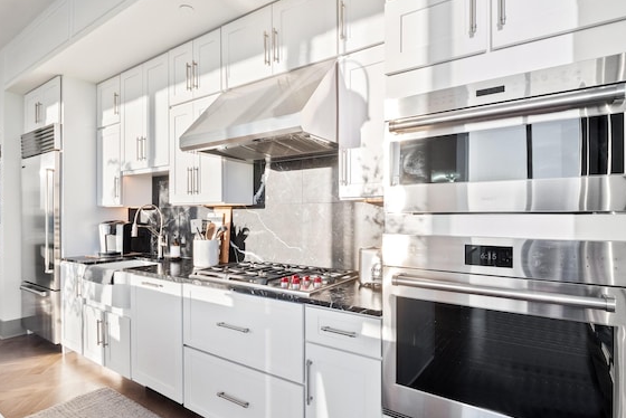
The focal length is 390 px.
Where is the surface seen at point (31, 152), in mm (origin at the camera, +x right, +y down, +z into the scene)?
(-2805, -565, 3886)

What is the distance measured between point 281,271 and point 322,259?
0.29 metres

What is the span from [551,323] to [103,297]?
112 inches

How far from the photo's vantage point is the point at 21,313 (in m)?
4.09

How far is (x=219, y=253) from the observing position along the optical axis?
115 inches

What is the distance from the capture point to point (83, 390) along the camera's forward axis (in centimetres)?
282

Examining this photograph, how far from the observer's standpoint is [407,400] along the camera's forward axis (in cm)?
147

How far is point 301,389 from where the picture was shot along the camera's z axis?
1751 millimetres

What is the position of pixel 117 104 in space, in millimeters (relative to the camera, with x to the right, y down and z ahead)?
(-1745, -937, 3479)

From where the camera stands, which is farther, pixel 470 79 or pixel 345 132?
pixel 345 132

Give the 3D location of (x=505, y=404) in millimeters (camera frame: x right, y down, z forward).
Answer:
(648, 655, 1283)

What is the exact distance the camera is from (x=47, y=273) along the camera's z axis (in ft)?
11.8

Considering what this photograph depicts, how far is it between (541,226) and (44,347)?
14.3ft

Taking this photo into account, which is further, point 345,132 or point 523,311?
point 345,132

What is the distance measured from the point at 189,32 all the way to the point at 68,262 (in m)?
2.18

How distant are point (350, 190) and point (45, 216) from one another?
3.14m

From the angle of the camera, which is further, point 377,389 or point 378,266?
point 378,266

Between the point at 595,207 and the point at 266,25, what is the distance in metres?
1.98

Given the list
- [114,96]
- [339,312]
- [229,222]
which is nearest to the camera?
[339,312]

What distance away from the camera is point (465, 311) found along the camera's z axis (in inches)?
53.1

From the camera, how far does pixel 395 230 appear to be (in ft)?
4.95

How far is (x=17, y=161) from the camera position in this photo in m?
4.12

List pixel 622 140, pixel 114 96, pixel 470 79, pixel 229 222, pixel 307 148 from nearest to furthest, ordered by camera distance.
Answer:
1. pixel 622 140
2. pixel 470 79
3. pixel 307 148
4. pixel 229 222
5. pixel 114 96
